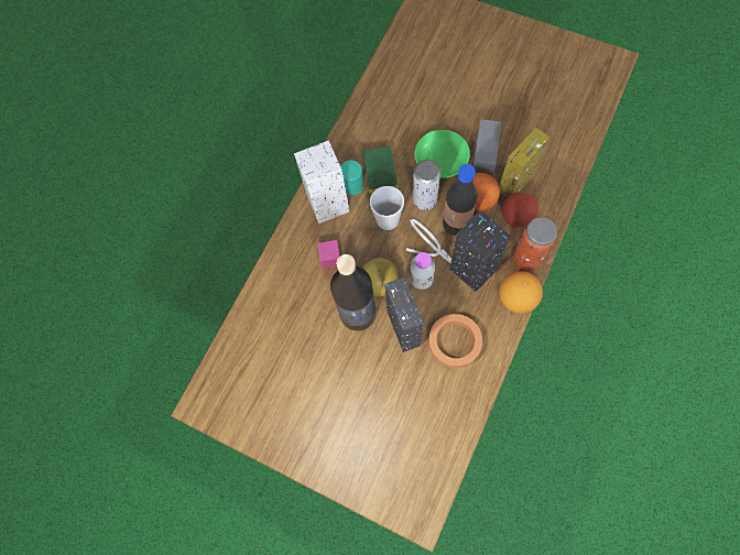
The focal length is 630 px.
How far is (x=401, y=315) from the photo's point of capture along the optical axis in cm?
112.3

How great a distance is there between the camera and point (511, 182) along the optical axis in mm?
1313

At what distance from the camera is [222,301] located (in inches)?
86.62

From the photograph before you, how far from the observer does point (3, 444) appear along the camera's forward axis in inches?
81.65

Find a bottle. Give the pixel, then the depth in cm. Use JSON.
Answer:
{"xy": [422, 271], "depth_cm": 124.5}

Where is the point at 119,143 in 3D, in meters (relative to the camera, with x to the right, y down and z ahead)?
(-0.966, -0.516, 2.430)

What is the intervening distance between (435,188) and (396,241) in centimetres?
14.5

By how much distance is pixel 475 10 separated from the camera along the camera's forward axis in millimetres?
1555

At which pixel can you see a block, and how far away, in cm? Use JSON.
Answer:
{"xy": [487, 147], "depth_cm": 137.4}

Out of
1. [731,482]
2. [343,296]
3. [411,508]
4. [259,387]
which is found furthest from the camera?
[731,482]

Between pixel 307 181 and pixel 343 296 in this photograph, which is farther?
pixel 307 181

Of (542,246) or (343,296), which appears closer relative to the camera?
(343,296)

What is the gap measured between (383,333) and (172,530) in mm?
1141

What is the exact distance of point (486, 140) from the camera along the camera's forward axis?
4.526ft

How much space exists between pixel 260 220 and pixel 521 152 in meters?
1.26

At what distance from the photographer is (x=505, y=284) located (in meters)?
1.26

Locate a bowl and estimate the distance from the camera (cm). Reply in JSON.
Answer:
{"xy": [444, 151], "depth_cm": 142.8}

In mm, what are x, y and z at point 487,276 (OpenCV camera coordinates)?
(238, -1, 1294)

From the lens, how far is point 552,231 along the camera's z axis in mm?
1192

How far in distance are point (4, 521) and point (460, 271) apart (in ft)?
5.60
